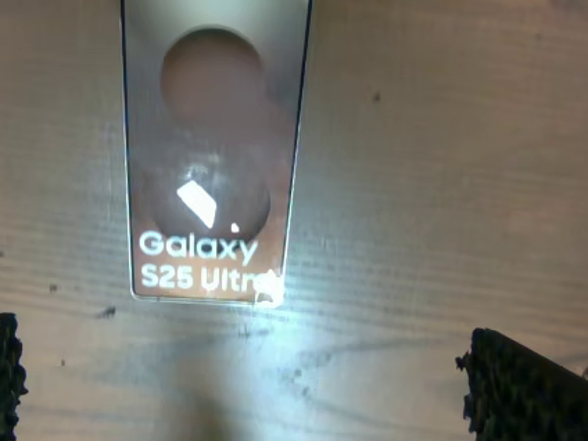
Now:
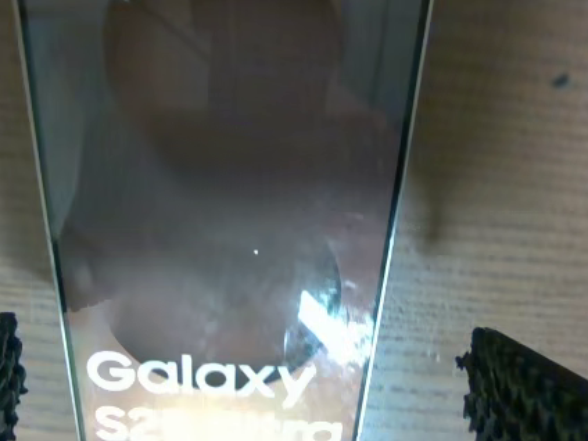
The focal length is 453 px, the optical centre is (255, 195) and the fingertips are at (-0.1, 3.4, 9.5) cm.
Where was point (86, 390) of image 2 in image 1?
[137, 254]
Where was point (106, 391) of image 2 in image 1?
[148, 255]
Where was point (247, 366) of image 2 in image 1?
[223, 240]
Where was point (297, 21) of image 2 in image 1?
[246, 72]
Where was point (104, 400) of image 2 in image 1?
[147, 260]
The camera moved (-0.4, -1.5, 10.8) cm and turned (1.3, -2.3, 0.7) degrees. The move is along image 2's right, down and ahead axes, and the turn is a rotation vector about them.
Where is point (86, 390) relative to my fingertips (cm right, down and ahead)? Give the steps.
Match in image 1: (137, 254)
Lens distortion: small
Without the rotation = (137, 254) rotated by (-1.3, 2.3, -0.7) degrees = (157, 265)
Disparity in y = 265 − 390 = -125 px
Pixels from centre = 265 − 195 = 70 px
Depth = (focal length × move down − pixels from centre × move ahead) / disparity = (453 × (-1.5) − 70 × 10.8) / (-125) = (-679.5 − 756) / (-125) = -1435.5 / (-125) = 11.5 cm
Right of the camera = (x − centre x) × depth / focal length = (86 − 255) × 11.5 / 453 = -4.3 cm
Down from the camera = (y − centre y) × depth / focal length = (390 − 195) × 11.5 / 453 = 5.0 cm
Offset = (right, down, depth) − fingertips = (-4.3, 5.0, 11.5) − (-0.1, 3.4, 9.5) = (-4.2, 1.6, 2.0) cm
Between the fingers? no
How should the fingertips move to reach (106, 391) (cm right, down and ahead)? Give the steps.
Match in image 1: (148, 255)
Lens distortion: small
Without the rotation = (148, 255) rotated by (-1.3, 2.3, -0.7) degrees = (168, 266)
Disparity in y = 266 − 391 = -125 px
Pixels from centre = 266 − 195 = 71 px
Depth = (focal length × move down − pixels from centre × move ahead) / disparity = (453 × (-1.5) − 71 × 10.8) / (-125) = (-679.5 − 766.8) / (-125) = -1446.3 / (-125) = 11.6 cm
Right of the camera = (x − centre x) × depth / focal length = (106 − 255) × 11.6 / 453 = -3.8 cm
Down from the camera = (y − centre y) × depth / focal length = (391 − 195) × 11.6 / 453 = 5.0 cm
Offset = (right, down, depth) − fingertips = (-3.8, 5.0, 11.6) − (-0.1, 3.4, 9.5) = (-3.7, 1.6, 2.1) cm
Between the fingers? no
